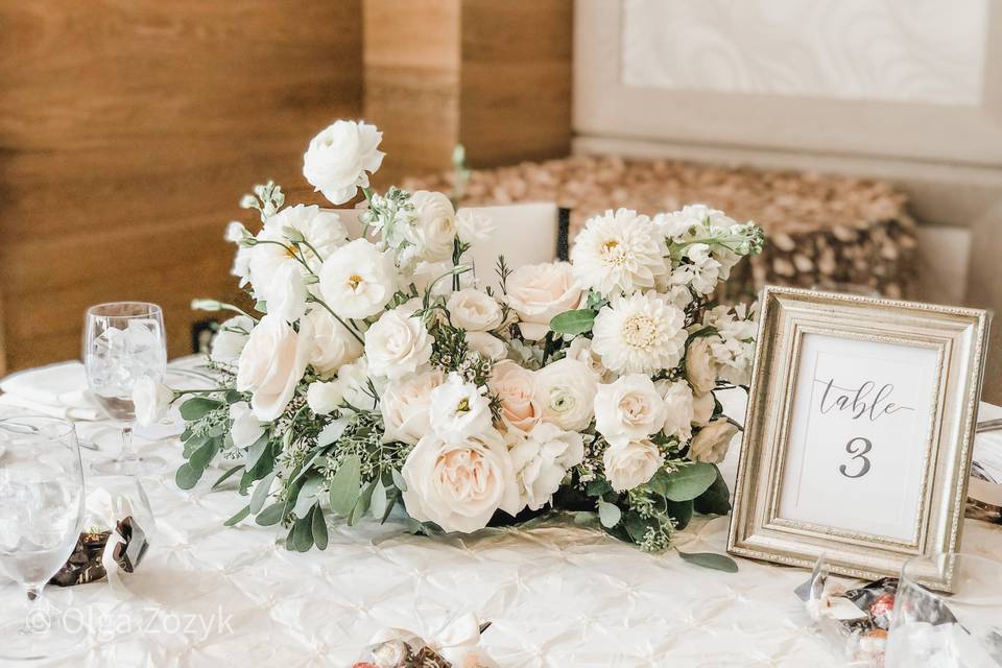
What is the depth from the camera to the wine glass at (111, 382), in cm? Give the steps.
Edges: (124, 301), (124, 474)
True size parallel to the image plane ~ 20.2 cm
Apparent size = 474 - 301 = 173 px
Focal length ~ 1110 px
Depth = focal length * true size / apparent size = 1110 * 20.2 / 173 = 129.6 cm
